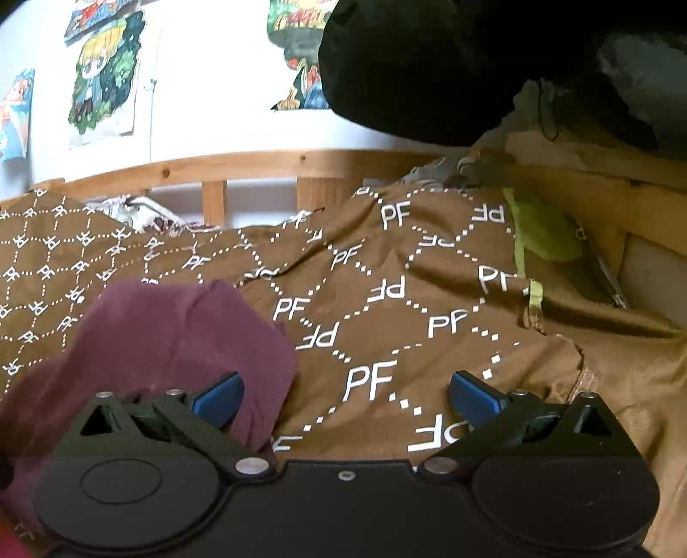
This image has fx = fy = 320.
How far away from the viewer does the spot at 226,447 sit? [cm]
6.3 centimeters
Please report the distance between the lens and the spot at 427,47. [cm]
23.4 centimeters
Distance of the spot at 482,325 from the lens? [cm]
20.8 centimeters
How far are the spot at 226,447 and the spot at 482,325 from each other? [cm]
18.9 centimeters
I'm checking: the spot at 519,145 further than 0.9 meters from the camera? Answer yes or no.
no
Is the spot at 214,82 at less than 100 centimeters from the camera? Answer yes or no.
yes
